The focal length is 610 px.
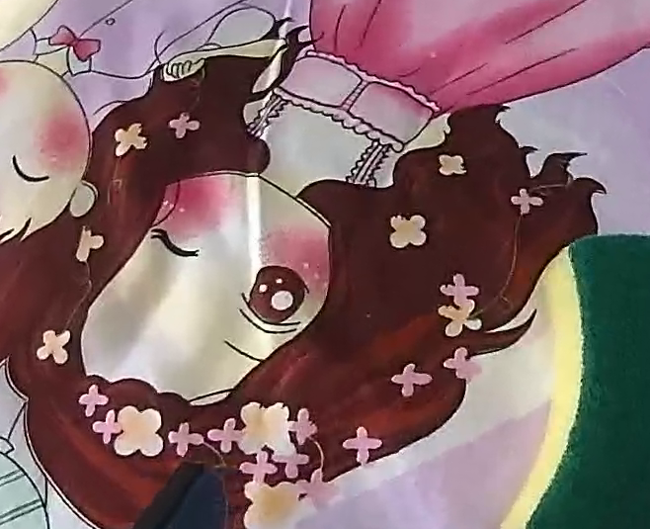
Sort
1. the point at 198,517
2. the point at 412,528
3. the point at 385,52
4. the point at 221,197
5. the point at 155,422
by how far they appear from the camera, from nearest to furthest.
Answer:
the point at 198,517, the point at 412,528, the point at 155,422, the point at 221,197, the point at 385,52

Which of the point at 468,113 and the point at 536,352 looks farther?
the point at 468,113

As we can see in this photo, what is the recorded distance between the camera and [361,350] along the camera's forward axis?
0.181 metres

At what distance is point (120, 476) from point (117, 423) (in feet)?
0.053

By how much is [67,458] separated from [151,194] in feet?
0.304

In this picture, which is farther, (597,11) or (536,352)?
(597,11)

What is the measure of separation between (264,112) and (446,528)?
0.514 ft

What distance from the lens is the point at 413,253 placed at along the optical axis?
194 mm

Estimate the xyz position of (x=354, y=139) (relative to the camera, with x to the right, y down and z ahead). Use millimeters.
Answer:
(10, -45, 216)

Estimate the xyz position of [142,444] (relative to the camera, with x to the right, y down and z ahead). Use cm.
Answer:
(-5.7, 5.2, 17.3)

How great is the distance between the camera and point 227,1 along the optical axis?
0.251 meters

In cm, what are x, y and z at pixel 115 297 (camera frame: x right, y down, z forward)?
(-7.1, 1.0, 19.5)

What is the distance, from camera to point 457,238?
0.642 feet

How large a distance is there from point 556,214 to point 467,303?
0.156 feet

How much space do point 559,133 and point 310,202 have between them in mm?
97

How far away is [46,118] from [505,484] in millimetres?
211

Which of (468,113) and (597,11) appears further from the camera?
(597,11)

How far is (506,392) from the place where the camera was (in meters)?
0.172

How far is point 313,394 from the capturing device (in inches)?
6.93

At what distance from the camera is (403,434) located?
0.168m

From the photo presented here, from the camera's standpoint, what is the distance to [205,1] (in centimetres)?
25.0

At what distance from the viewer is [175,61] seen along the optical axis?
9.16 inches

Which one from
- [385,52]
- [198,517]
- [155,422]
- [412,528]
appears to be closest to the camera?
[198,517]
